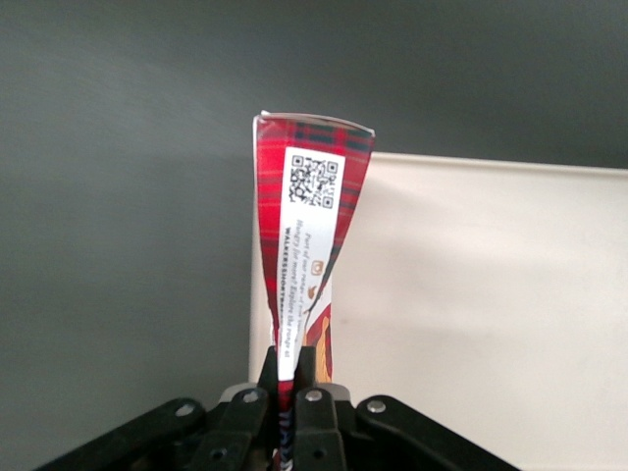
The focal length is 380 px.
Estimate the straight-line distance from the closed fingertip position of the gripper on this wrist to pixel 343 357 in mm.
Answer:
150

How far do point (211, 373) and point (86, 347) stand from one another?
0.097 m

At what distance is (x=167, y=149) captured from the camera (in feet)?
0.902

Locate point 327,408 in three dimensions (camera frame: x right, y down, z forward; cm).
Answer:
(0.3, 4.8, 10.9)

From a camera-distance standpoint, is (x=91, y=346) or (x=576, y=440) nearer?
(x=91, y=346)

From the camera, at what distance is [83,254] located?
0.281 meters

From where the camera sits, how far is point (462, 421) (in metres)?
0.320

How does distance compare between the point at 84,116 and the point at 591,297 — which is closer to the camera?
the point at 84,116

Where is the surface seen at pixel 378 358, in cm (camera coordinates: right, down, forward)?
(5.0, 9.5, 30.7)

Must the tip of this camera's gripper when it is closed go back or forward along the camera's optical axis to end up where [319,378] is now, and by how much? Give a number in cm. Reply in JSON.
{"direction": "back", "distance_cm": 2.1}

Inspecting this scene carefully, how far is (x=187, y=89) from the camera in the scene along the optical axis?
0.270 m

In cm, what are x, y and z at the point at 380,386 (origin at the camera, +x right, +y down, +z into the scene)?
(5.2, 11.9, 31.1)

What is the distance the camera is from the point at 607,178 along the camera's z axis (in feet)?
0.987

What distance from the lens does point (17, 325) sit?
285 mm

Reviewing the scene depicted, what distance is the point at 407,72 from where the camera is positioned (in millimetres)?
280

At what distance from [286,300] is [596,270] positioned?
0.303m

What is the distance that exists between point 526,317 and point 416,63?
220 mm

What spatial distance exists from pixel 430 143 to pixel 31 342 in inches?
13.32

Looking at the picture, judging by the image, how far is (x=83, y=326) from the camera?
0.289 metres

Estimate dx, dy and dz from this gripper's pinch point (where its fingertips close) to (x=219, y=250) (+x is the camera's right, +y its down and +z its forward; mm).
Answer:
(-62, -45, 125)

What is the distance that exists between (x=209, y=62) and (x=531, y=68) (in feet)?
0.784

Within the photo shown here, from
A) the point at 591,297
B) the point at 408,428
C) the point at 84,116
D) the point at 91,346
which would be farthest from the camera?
the point at 591,297

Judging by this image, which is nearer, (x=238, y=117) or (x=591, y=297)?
(x=238, y=117)

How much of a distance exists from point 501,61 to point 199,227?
10.17 inches

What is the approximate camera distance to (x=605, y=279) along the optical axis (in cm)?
31.1

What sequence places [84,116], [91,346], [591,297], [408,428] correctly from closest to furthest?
[408,428] → [84,116] → [91,346] → [591,297]

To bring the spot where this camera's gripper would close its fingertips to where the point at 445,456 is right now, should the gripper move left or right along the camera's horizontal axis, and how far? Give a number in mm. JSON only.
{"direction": "right", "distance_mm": 42}
